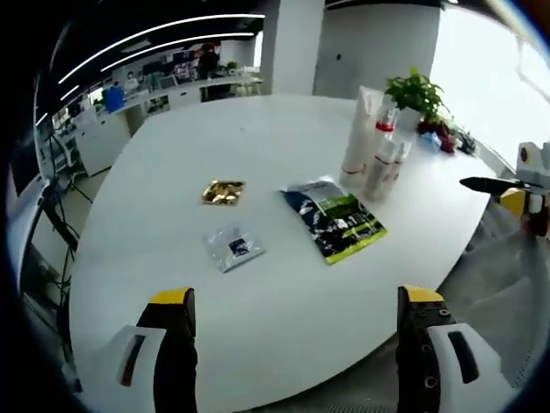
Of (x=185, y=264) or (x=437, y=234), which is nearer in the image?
(x=185, y=264)

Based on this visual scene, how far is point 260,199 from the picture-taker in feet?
0.976

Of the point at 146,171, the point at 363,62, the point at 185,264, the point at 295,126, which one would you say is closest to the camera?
the point at 185,264

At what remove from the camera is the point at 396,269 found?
0.668 feet

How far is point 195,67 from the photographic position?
312.5cm

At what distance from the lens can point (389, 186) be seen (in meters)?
0.286

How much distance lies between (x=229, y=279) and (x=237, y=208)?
4.58 inches

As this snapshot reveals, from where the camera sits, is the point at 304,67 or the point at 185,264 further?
the point at 304,67

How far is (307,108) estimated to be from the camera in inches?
30.44

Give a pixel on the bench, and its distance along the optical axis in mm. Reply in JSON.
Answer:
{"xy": [272, 143], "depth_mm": 454}

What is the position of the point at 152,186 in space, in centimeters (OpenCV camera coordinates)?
(-25.4, -4.1, 32.1)

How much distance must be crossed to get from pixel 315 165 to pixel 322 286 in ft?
0.855

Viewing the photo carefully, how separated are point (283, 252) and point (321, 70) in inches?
143.66

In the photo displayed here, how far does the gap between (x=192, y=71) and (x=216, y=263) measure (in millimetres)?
4823

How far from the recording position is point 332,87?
2683 mm

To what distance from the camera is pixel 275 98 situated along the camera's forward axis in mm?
908

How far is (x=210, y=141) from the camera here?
46.3 centimetres

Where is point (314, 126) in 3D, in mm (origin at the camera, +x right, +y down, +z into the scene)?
(129, -265, 568)
